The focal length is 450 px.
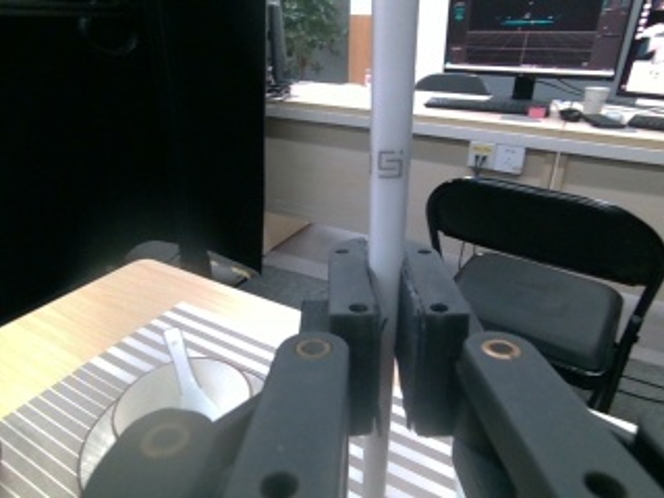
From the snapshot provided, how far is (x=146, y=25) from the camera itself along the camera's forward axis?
1499mm

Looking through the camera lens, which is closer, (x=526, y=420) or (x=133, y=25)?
(x=526, y=420)

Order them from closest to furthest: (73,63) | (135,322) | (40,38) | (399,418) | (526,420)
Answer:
1. (526,420)
2. (399,418)
3. (135,322)
4. (40,38)
5. (73,63)

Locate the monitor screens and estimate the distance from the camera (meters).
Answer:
(534, 32), 1.497 meters

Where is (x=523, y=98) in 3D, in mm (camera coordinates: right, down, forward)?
(738, -579, 1712)

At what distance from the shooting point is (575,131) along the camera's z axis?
4.255ft

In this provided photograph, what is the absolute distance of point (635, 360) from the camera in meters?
1.536

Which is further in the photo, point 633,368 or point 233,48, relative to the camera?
point 633,368

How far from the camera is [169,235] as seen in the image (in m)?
1.963

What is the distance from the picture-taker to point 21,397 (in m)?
0.497

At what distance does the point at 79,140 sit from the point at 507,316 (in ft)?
4.590

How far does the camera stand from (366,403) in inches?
3.21

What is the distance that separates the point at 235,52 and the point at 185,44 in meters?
0.209

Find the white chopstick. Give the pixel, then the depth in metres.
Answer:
(391, 156), 0.081 metres

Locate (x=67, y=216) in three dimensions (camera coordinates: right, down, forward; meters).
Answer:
(-0.886, -0.108, 1.517)

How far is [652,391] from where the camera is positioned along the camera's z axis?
1.404 metres

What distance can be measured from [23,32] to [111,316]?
42.24 inches

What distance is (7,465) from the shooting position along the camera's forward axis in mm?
421

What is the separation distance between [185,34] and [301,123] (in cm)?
51.1
